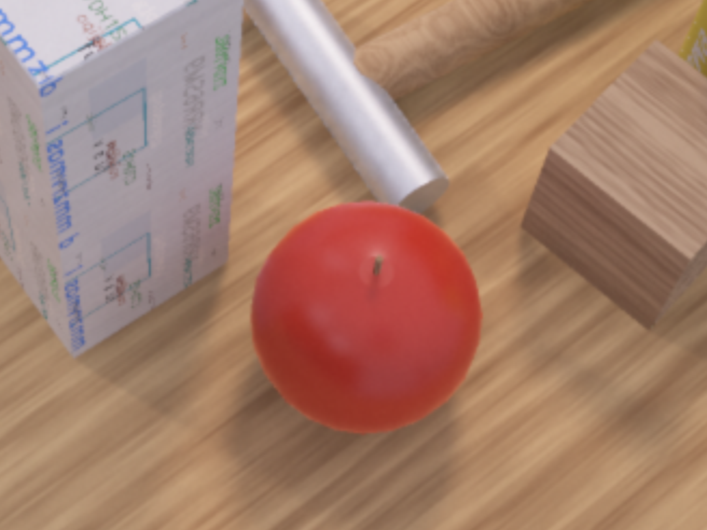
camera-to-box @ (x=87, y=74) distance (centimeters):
51.2
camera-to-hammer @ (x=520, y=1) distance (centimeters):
72.9
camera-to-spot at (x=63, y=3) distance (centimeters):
51.3
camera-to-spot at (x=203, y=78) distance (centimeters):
56.0
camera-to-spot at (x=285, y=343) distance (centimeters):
62.3
